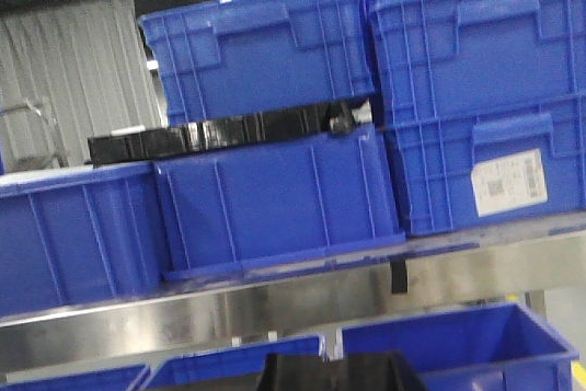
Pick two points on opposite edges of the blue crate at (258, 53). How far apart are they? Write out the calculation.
True size ~ 29.4 cm
Edge pixels: (159, 68), (365, 39)
Size in pixels = sqrt((365 - 159)**2 + (68 - 39)**2) = 208 px
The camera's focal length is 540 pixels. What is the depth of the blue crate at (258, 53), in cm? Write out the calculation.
Depth = focal length * true size / size in pixels = 540 * 29.4 / 208 = 76.3 cm
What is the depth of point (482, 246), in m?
0.607
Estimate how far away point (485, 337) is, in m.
1.297
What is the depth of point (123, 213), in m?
0.660
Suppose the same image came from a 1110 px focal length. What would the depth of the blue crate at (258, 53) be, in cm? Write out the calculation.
Depth = focal length * true size / size in pixels = 1110 * 29.4 / 208 = 156.9 cm
